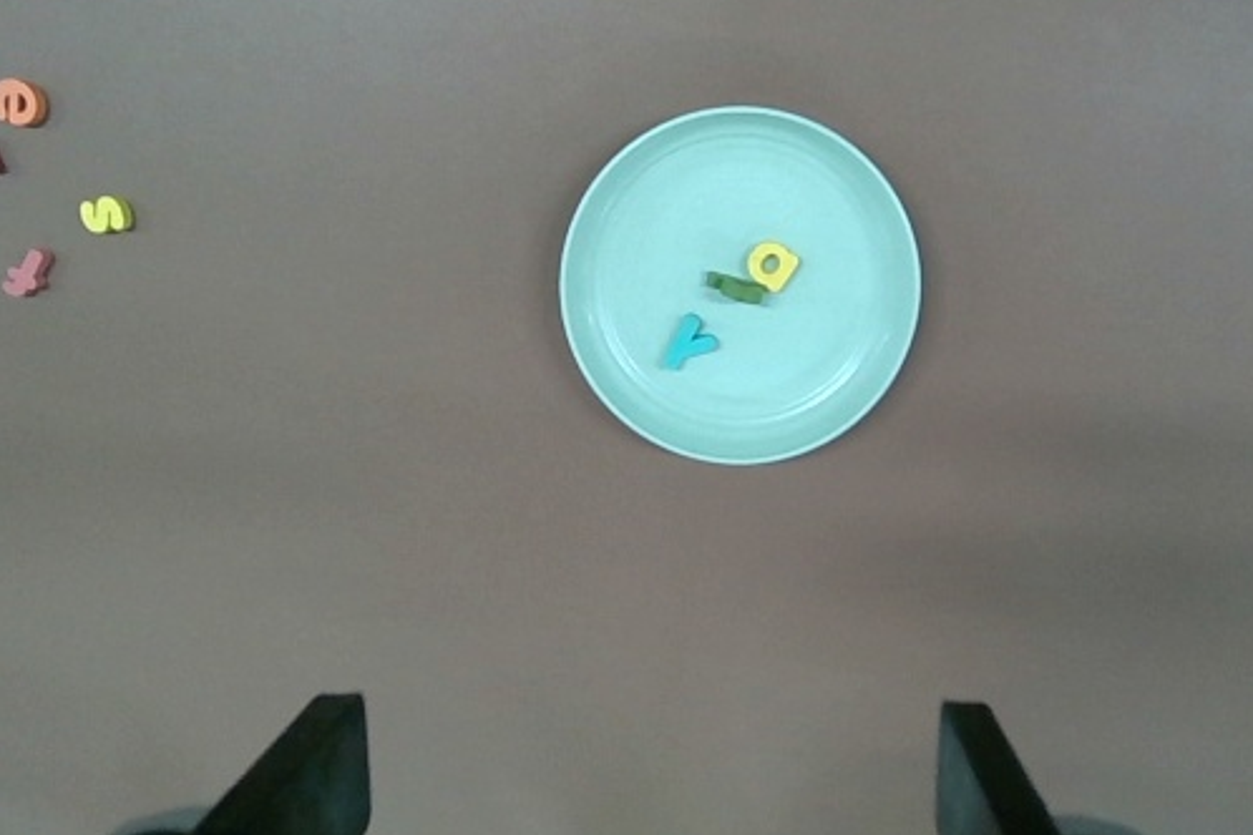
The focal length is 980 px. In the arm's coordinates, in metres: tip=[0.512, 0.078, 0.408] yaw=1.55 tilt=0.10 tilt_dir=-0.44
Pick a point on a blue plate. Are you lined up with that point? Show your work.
Blue plate: pixel (715, 182)
Going straight down, the gripper lands at: (727, 328)
Offset right in the image ≈ -0.006 m
Offset up in the image ≈ 0.083 m
Image right, in the arm's axes = (cos(yaw), sin(yaw)) = (cos(1.55), sin(1.55)) = (0.021, 1.000)
Image up, in the arm's axes = (-sin(yaw), cos(yaw)) = (-1.000, 0.021)
Move = offset right × image right + offset up × image up = -0.006 × (0.021, 1.000) + 0.083 × (-1.000, 0.021) = (-0.083, -0.004) m
New position = tip + move = (0.512, 0.078) + (-0.083, -0.004) = (0.429, 0.074) m
Length of the move = √((-0.083)² + (-0.004)²) = 0.083 m
Lined up (within 0.02 m)? 0.083 ≥ 0.02, so no
